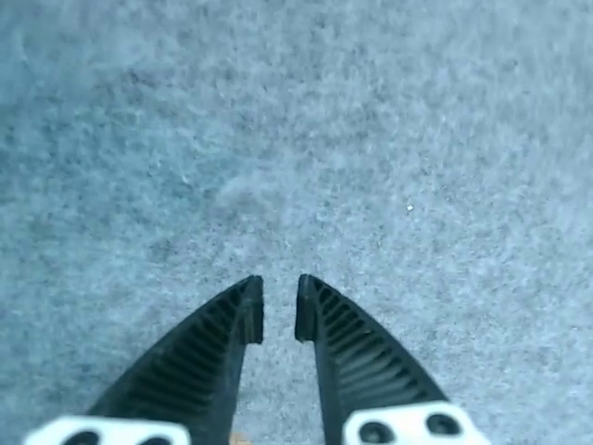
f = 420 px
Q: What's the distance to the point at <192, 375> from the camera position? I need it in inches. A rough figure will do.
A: Around 3 inches.
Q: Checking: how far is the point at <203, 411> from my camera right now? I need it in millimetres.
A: Around 82 millimetres.
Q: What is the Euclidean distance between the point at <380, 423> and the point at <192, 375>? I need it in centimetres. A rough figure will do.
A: Around 4 centimetres.
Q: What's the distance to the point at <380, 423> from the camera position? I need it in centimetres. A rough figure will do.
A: Around 8 centimetres.
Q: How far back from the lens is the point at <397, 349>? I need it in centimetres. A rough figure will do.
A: Around 10 centimetres.
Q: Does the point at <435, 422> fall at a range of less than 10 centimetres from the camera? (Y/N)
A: Y.
